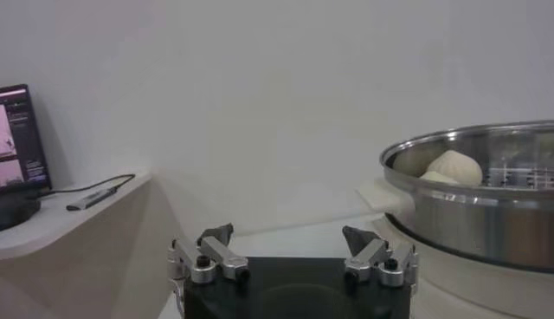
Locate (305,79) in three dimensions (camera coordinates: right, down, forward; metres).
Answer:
(0.061, -0.184, 0.646)

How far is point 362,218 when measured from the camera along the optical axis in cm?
69.1

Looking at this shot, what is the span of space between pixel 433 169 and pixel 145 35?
2.111 feet

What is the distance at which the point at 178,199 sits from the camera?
71.9 cm

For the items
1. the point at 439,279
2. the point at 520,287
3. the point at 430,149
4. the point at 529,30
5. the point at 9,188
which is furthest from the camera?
the point at 9,188

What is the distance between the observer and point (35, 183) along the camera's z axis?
66.4cm

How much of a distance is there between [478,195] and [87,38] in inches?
30.90

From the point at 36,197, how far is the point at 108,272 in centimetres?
28.3

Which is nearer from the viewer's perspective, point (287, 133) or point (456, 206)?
point (456, 206)

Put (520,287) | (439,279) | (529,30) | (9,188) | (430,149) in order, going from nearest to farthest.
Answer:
(520,287)
(439,279)
(430,149)
(529,30)
(9,188)

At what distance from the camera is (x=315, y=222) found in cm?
71.5

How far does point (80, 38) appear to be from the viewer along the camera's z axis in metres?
0.639

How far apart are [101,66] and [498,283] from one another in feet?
2.617

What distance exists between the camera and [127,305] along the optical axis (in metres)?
0.800

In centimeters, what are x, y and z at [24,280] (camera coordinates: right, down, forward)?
(-71.3, 33.6, 79.4)

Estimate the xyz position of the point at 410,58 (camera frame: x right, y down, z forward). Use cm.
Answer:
(29.5, -22.6, 63.0)

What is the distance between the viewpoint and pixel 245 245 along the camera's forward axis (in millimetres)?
675

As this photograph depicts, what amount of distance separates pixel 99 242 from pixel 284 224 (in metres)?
0.497

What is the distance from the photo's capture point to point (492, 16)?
60.6 centimetres

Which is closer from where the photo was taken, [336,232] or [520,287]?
[520,287]

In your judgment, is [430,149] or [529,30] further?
[529,30]

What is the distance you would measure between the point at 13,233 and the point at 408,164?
0.613 m

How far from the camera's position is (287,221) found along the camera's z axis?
0.720 metres
